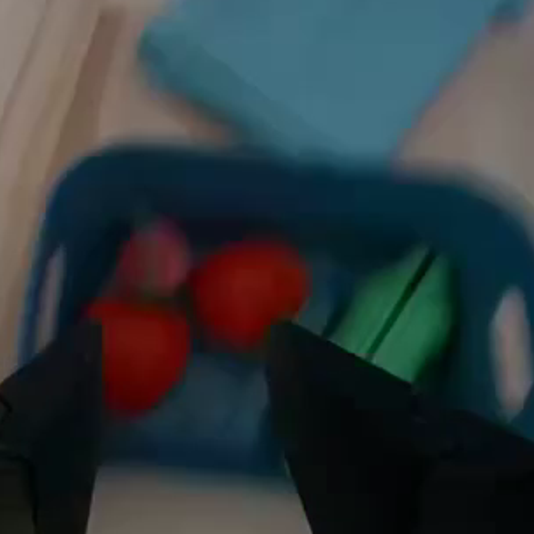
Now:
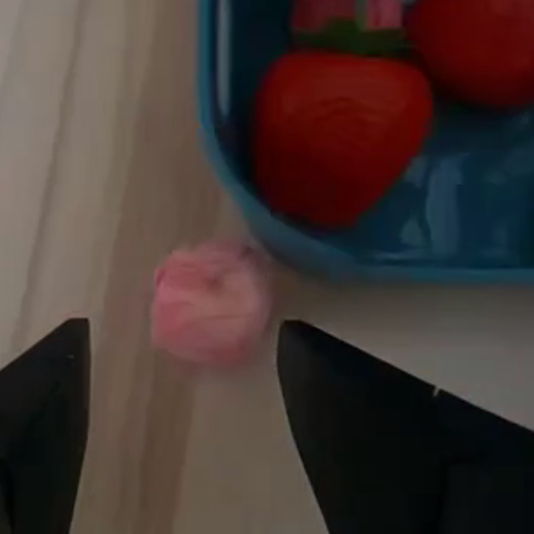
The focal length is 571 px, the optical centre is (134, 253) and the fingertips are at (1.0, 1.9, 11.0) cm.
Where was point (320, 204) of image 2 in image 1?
[118, 402]
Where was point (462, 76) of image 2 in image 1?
[214, 328]
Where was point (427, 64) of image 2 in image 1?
[198, 311]
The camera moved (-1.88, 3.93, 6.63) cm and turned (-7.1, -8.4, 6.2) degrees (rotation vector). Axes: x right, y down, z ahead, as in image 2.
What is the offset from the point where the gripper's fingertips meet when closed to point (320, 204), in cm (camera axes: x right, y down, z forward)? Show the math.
Match in image 1: (118, 402)
Lens distortion: small
Corrected for the turn = (118, 402) rotated by (7.1, 8.4, -6.2) degrees = (214, 326)
Disparity in y = 326 - 204 = 122 px
Pixels from centre = 326 - 253 = 73 px
Depth = (focal length * move down - pixels from centre * move ahead) / disparity = (571 * 3.93 - 73 * 6.63) / 122 = (2244.03 - 483.99) / 122 = 1760.04 / 122 = 14.4 cm
Right of the camera = (x - centre x) * depth / focal length = (320 - 134) * 14.4 / 571 = 4.7 cm
Down from the camera = (y - centre y) * depth / focal length = (204 - 253) * 14.4 / 571 = -1.2 cm
From the fingertips = (right, down, depth) - fingertips = (4.7, -1.2, 14.4) - (1.0, 1.9, 11.0) = (3.7, -3.1, 3.4) cm
Between the fingers? no
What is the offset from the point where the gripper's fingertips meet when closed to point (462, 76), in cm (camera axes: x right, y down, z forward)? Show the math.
Match in image 1: (214, 328)
Lens distortion: small
Corrected for the turn = (214, 328) rotated by (7.1, 8.4, -6.2) degrees = (305, 244)
Disparity in y = 244 - 76 = 168 px
Pixels from centre = 244 - 253 = -9 px
Depth = (focal length * move down - pixels from centre * move ahead) / disparity = (571 * 3.93 - (-9) * 6.63) / 168 = (2244.03 - (-59.67)) / 168 = 2303.7 / 168 = 13.7 cm
Right of the camera = (x - centre x) * depth / focal length = (462 - 134) * 13.7 / 571 = 7.9 cm
Down from the camera = (y - centre y) * depth / focal length = (76 - 253) * 13.7 / 571 = -4.2 cm
From the fingertips = (right, down, depth) - fingertips = (7.9, -4.2, 13.7) - (1.0, 1.9, 11.0) = (6.9, -6.1, 2.7) cm
Between the fingers? no
